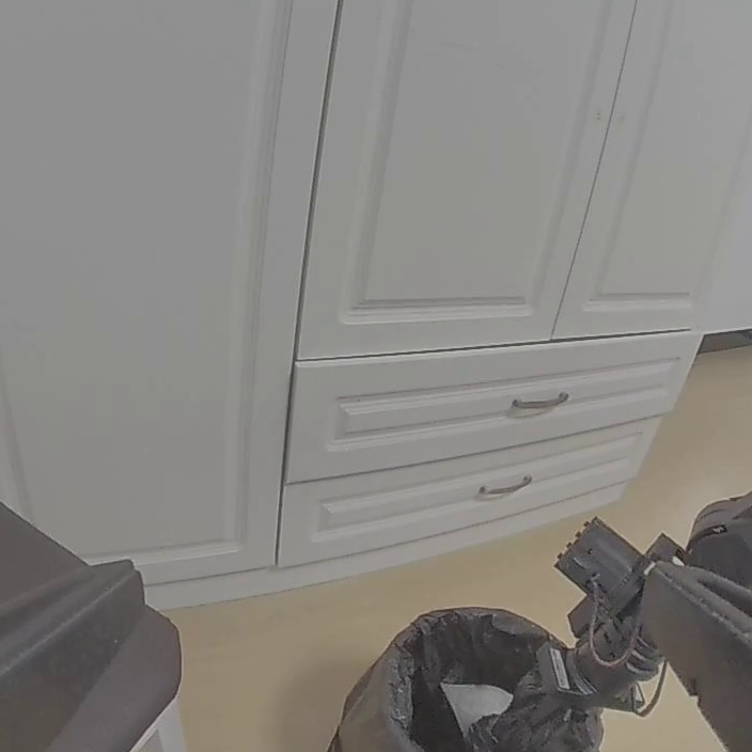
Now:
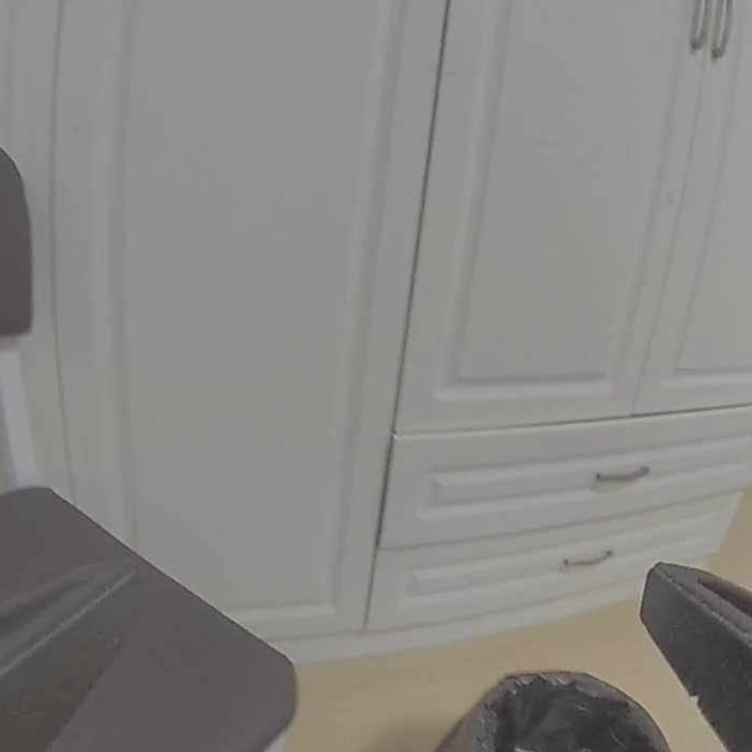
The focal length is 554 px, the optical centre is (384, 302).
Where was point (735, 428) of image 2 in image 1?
[656, 355]
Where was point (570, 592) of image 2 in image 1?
[487, 520]
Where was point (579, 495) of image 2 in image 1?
[495, 423]
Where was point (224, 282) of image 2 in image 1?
[100, 197]
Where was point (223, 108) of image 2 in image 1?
out of view
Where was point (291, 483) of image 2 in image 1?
[186, 417]
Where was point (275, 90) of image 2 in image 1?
out of view
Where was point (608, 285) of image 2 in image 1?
[528, 204]
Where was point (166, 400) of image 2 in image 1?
[42, 331]
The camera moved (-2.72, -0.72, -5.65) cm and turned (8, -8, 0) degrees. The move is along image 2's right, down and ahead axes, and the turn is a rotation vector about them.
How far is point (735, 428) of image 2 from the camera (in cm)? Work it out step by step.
Same point in image 1: (656, 355)
Lens distortion: too large to triangulate
Depth ~ 90.1 cm
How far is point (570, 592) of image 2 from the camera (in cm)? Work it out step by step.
Same point in image 1: (487, 520)
Lens distortion: too large to triangulate
Depth ~ 91.5 cm
